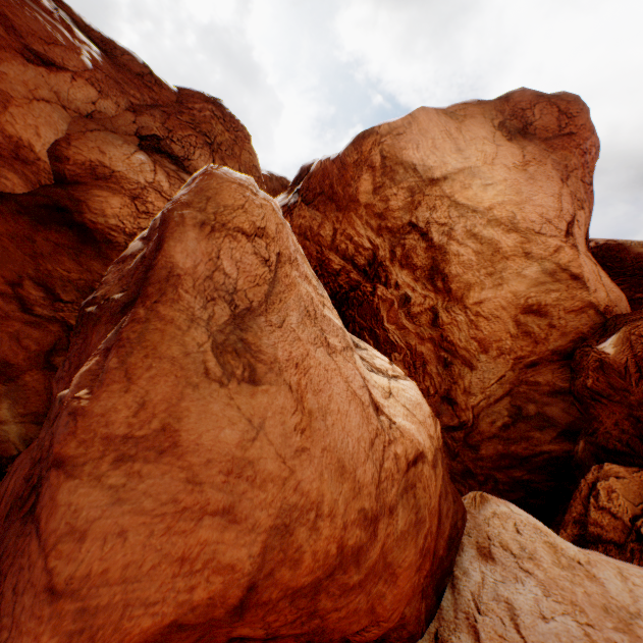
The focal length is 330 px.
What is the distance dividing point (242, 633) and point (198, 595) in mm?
1236

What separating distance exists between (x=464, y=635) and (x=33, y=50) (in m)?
24.8

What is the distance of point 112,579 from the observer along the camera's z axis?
2.96 metres

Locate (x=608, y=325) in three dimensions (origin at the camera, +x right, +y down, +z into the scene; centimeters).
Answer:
(1340, 18, 1521)

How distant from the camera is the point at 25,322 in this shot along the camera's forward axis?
11.0 meters

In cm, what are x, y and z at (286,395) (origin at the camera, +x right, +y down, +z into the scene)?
(-51, 109, 478)

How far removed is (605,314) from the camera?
52.0 feet

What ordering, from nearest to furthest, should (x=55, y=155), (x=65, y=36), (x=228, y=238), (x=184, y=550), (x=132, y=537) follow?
(x=132, y=537), (x=184, y=550), (x=228, y=238), (x=55, y=155), (x=65, y=36)

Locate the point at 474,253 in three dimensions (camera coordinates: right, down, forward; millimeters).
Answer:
(7107, -3187, 15176)

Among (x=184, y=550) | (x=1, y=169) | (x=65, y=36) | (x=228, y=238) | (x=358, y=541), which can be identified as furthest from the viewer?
(x=65, y=36)

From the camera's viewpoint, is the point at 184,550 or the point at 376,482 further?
the point at 376,482

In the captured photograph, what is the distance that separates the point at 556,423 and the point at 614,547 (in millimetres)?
5714

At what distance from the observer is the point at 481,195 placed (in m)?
15.3

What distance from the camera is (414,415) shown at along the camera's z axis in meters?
7.41

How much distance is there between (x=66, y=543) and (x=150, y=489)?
0.72m

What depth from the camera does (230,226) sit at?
17.6ft

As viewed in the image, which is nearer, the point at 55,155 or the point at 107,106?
the point at 55,155

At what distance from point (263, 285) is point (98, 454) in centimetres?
330

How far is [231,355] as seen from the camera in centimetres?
462

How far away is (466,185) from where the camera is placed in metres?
15.5

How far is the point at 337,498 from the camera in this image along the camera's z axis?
455 cm

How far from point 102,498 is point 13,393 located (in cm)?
1097
